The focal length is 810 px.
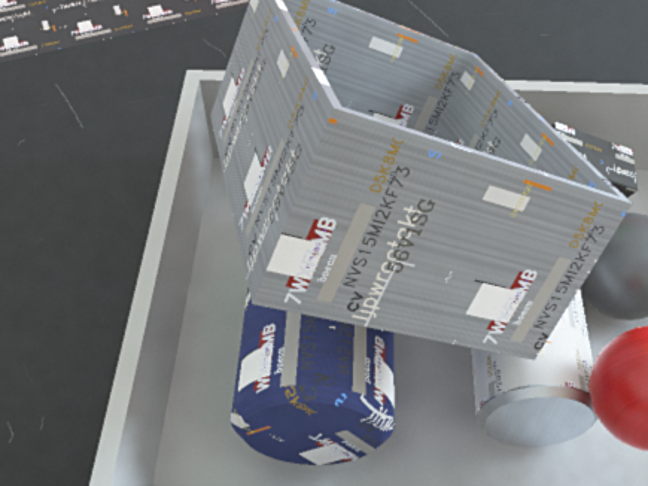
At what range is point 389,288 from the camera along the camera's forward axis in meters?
0.34

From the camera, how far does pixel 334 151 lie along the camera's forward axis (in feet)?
1.00

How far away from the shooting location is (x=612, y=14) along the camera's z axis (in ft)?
2.35

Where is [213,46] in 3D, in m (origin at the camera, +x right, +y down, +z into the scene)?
(-0.091, -0.163, 0.690)

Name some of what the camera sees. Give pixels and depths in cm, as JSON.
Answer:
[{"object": "bin", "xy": [396, 190], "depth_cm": 31.8}, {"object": "ball", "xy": [636, 270], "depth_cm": 45.8}]

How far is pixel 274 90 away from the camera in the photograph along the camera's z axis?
373 millimetres

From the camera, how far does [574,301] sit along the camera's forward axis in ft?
1.46

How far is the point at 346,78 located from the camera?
19.46 inches

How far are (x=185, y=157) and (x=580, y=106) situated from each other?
0.27m

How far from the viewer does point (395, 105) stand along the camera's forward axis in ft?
1.67

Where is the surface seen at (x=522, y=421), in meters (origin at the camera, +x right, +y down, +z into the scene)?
(0.106, 0.095, 0.424)

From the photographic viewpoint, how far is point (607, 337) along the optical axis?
19.54 inches
